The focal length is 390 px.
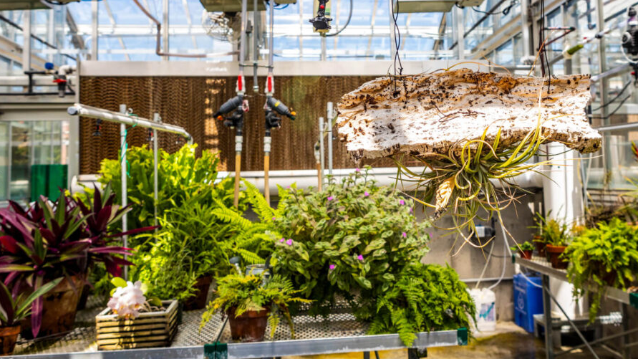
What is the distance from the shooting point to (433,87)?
839 mm

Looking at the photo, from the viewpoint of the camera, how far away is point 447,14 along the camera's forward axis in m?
4.12

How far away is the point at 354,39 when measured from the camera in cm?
400

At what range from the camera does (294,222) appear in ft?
6.09

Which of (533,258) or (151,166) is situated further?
(533,258)

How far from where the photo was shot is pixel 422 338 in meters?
1.67

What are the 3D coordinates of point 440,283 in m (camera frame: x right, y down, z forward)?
(0.57, 0.49, 1.84)

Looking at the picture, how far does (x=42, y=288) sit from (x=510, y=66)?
13.6ft

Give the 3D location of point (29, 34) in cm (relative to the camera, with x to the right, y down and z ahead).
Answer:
(-277, -139, 370)

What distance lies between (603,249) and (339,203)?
156 cm

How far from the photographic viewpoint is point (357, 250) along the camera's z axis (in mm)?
1774

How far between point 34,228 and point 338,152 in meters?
2.50

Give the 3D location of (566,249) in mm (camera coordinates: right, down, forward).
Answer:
(1554, 442, 2488)

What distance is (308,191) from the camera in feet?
7.25

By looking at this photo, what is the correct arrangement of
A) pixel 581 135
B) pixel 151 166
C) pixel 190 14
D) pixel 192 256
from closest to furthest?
pixel 581 135
pixel 192 256
pixel 151 166
pixel 190 14

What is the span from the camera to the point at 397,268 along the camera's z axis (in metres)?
1.86

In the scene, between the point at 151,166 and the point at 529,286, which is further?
the point at 529,286

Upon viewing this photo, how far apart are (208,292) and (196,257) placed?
26cm

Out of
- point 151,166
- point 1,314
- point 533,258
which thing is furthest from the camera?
point 533,258

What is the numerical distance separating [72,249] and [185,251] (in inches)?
19.6

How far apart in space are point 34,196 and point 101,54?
1.59 meters

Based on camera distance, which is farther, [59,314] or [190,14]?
[190,14]

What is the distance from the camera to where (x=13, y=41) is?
13.0ft
